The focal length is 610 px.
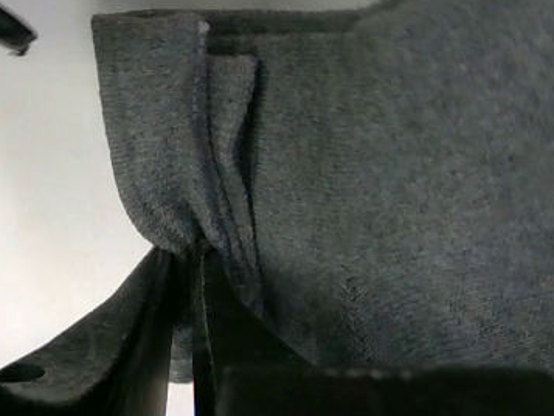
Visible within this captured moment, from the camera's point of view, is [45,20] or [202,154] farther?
[45,20]

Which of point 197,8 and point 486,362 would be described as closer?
point 486,362

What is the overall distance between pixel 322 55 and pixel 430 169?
31 mm

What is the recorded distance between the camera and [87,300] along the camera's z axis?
0.656 feet

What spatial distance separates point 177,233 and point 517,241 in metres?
0.07

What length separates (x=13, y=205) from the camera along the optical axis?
0.685ft

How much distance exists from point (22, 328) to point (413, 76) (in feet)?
0.61

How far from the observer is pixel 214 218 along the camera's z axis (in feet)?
0.44

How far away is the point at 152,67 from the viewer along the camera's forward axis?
0.13 m

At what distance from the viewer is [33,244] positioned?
0.21 m

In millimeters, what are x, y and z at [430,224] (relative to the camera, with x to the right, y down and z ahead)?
(28, 3, 117)

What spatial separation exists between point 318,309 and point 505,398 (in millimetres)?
99

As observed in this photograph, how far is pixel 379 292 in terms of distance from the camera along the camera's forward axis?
0.409 feet

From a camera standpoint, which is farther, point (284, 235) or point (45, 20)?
point (45, 20)

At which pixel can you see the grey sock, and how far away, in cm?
(394,173), 11.8 cm

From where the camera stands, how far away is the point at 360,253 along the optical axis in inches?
4.92

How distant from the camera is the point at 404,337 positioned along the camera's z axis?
0.412 feet

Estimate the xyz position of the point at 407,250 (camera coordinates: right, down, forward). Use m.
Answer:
(0.024, 0.008, 0.120)
